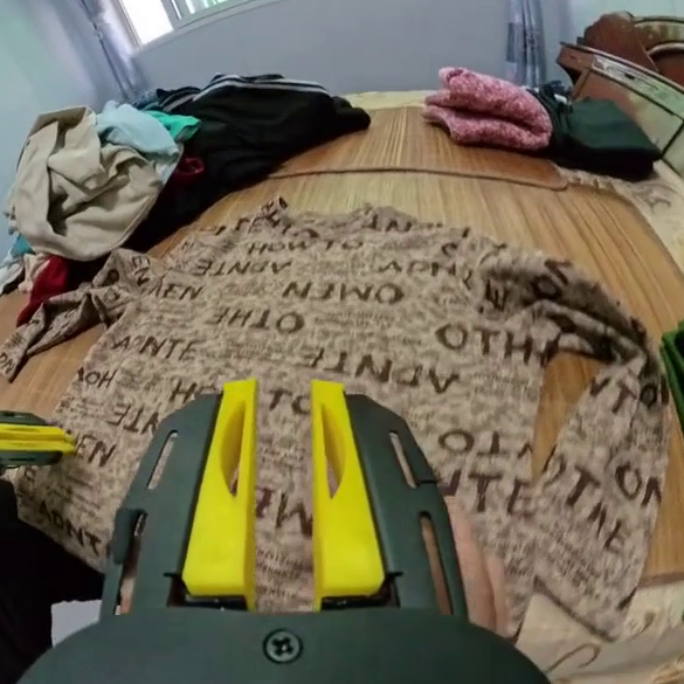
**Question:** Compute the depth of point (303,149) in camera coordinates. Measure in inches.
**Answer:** 31.1 inches.

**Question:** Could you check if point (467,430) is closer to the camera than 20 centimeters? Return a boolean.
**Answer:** False

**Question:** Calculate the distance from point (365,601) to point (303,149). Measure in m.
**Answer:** 0.930 meters.

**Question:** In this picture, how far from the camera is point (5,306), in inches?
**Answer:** 24.6 inches.

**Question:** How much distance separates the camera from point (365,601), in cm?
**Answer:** 5.4 centimeters.

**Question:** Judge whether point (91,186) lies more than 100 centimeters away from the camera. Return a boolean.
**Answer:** False

